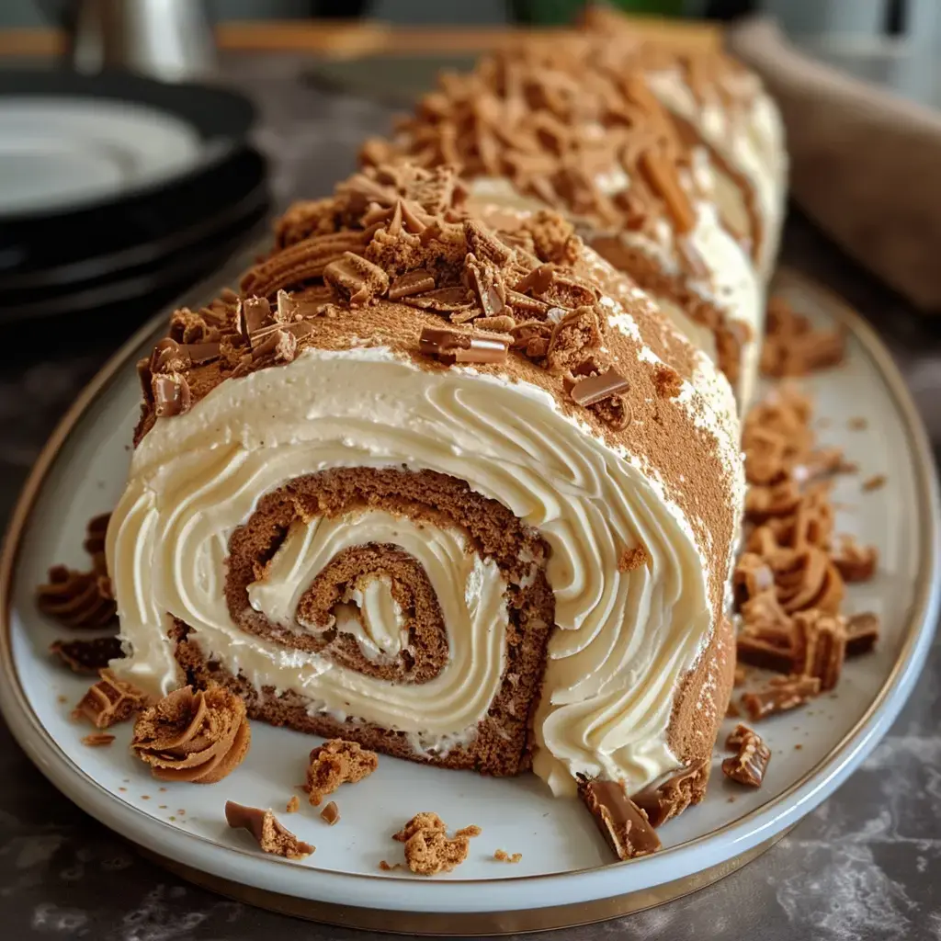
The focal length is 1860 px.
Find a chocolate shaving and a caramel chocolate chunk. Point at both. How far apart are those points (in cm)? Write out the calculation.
Chocolate shaving: at (463, 345), depth ~ 30.7 cm
Caramel chocolate chunk: at (193, 735), depth ~ 33.2 cm
Gap in the image plane ~ 8.3 cm
Depth gap = 33.2 - 30.7 = 2.5 cm
Distance = sqrt(gap in the image plane**2 + depth gap**2) = sqrt(8.3**2 + 2.5**2) = 8.7 cm
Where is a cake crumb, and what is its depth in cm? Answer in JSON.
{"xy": [434, 844], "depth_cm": 31.4}
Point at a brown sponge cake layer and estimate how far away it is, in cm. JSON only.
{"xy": [410, 597], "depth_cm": 33.6}
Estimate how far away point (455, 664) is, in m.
0.340
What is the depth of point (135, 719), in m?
0.342
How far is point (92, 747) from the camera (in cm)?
33.2
